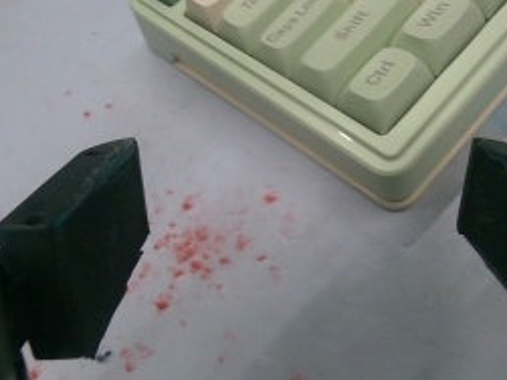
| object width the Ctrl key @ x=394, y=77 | 2.2 cm |
